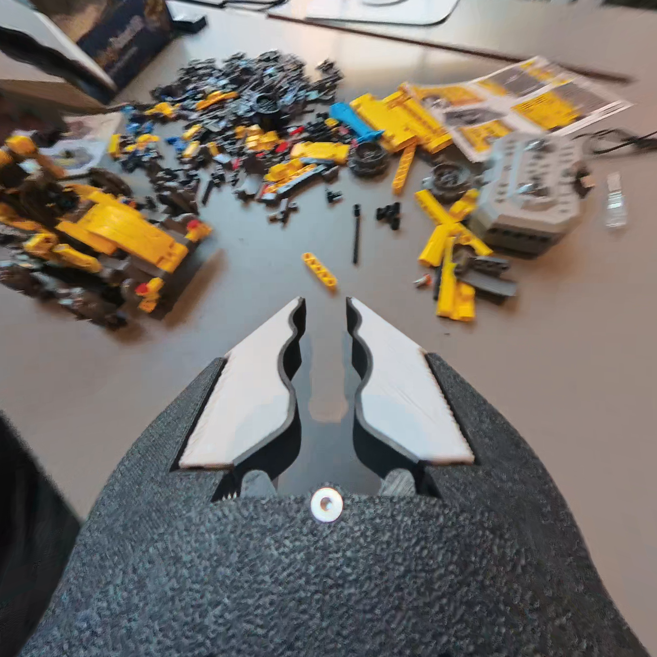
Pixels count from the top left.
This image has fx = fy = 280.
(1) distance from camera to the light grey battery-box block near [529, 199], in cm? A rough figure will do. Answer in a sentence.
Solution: Looking through the camera, the light grey battery-box block near [529, 199] is about 19 cm away.
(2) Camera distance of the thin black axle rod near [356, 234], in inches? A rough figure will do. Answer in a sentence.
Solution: Relative to the camera, the thin black axle rod near [356, 234] sits at a depth of 9 in.
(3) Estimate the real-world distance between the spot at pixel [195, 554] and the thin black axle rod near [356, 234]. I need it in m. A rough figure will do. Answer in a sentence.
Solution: The distance of the spot at pixel [195, 554] from the thin black axle rod near [356, 234] is about 0.22 m.
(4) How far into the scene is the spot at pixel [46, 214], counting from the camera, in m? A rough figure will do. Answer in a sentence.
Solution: The spot at pixel [46, 214] sits 0.19 m from the camera.
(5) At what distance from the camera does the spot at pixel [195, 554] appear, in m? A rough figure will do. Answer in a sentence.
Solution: The spot at pixel [195, 554] sits 0.05 m from the camera.
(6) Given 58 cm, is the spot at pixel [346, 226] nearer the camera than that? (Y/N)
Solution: Y.
